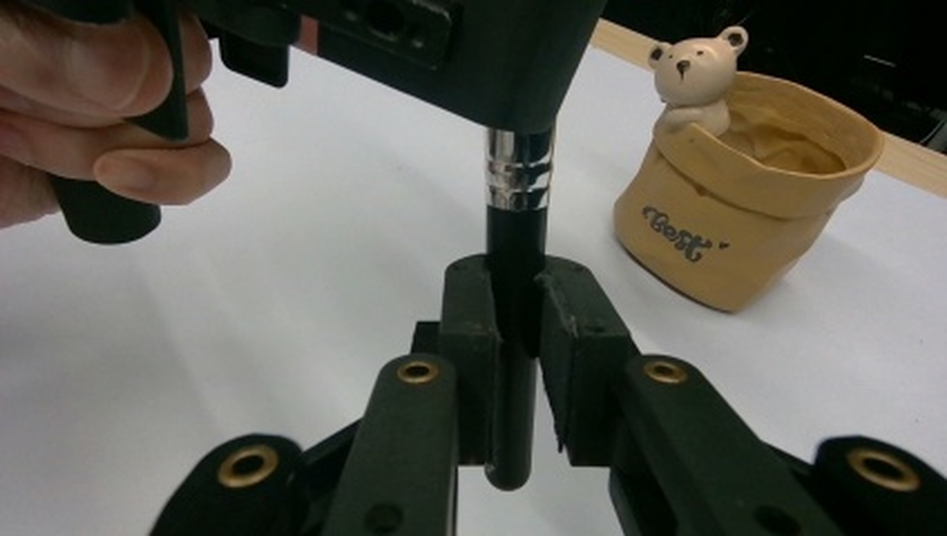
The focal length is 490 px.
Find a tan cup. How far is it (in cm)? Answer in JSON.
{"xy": [731, 197], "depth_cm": 17.8}
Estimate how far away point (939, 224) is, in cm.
25.8
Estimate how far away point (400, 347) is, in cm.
20.4
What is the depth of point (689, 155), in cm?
18.4
